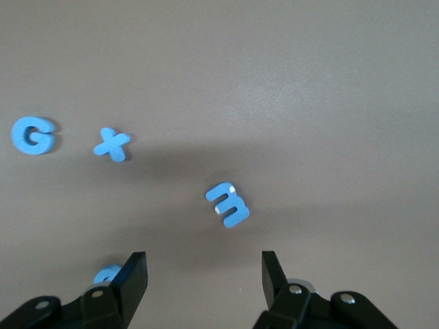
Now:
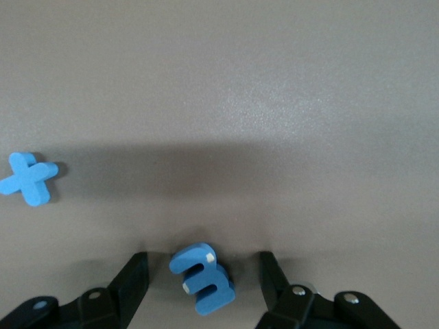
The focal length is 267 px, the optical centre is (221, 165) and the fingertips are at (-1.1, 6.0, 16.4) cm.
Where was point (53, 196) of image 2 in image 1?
[127, 156]
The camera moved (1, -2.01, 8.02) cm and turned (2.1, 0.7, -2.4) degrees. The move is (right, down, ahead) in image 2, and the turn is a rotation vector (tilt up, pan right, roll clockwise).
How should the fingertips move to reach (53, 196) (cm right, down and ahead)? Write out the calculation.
Match in image 1: (127, 156)
Lens distortion: small
Corrected for the turn = (127, 156) rotated by (-2.1, -0.7, 2.4) degrees = (124, 162)
Disparity in x = 124 − 53 = 71 px
Pixels from centre = 124 − 221 = -97 px
Depth = (focal length × move right − pixels from centre × move ahead) / disparity = (267 × 1 − (-97) × 8.02) / 71 = (267 − (-777.94)) / 71 = 1044.94 / 71 = 14.7 cm
Right of the camera = (x − centre x) × depth / focal length = (53 − 221) × 14.7 / 267 = -9.2 cm
Down from the camera = (y − centre y) × depth / focal length = (196 − 165) × 14.7 / 267 = 1.7 cm
Offset = (right, down, depth) − fingertips = (-9.2, 1.7, 14.7) − (-1.1, 6.0, 16.4) = (-8.1, -4.3, -1.7) cm
Is that point where the fingertips would close? no
